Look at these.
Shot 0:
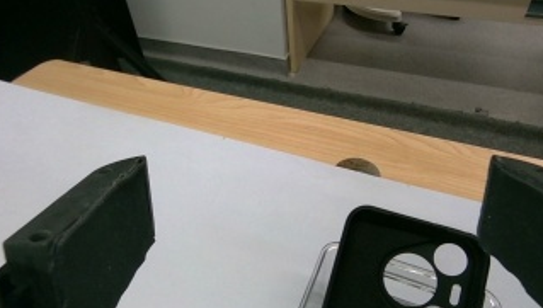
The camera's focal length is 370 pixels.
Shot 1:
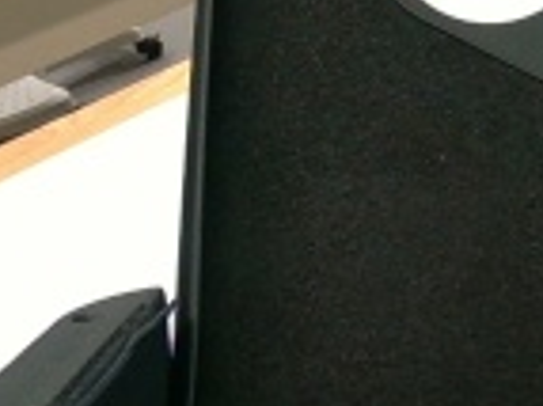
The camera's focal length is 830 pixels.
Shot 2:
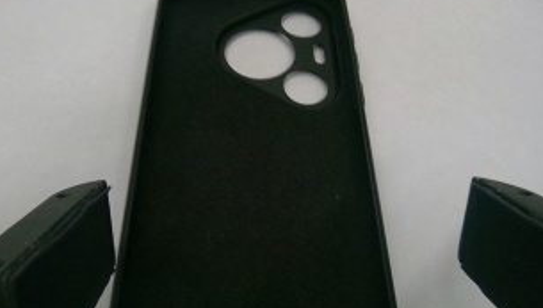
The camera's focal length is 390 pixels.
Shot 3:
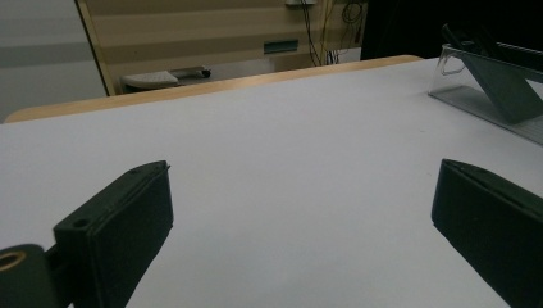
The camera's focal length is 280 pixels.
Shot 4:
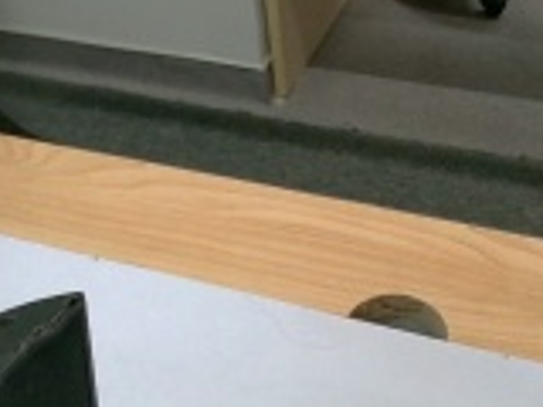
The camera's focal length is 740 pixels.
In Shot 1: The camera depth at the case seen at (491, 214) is ninety-seven millimetres.
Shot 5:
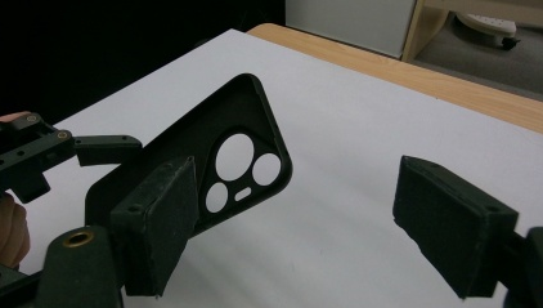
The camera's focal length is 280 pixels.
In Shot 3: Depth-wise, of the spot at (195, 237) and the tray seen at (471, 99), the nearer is the spot at (195, 237).
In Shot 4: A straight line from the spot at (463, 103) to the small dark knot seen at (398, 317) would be one thousand two hundred eighty-six millimetres long.
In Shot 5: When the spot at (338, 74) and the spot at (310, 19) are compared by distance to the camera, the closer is the spot at (338, 74).
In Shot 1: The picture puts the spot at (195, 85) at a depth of one hundred ten millimetres.
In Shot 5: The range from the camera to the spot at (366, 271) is two hundred thirty-four millimetres.
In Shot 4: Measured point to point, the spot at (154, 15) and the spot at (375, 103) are four hundred eighty-seven millimetres apart.
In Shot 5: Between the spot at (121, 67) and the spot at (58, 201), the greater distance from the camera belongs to the spot at (121, 67).
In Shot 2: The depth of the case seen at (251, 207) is one hundred twenty-eight millimetres.
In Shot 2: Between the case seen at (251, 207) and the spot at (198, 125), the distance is thirty-eight millimetres.
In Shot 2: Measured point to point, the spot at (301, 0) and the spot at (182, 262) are one hundred twenty-eight millimetres apart.
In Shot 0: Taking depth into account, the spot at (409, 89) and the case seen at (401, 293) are one thousand four hundred fourteen millimetres apart.
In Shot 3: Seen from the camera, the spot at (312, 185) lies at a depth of two hundred fifty millimetres.
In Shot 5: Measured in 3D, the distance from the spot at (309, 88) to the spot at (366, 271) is two hundred sixty-seven millimetres.
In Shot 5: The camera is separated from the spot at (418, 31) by one thousand three hundred seventy-six millimetres.
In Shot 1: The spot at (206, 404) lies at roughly ninety-four millimetres from the camera.
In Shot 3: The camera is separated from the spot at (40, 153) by two hundred seventy-eight millimetres.
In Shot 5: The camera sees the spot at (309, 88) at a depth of four hundred fourteen millimetres.
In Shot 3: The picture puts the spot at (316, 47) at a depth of one thousand six hundred forty-nine millimetres.
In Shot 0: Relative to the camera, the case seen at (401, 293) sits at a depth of two hundred thirteen millimetres.
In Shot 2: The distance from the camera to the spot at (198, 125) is one hundred forty-three millimetres.
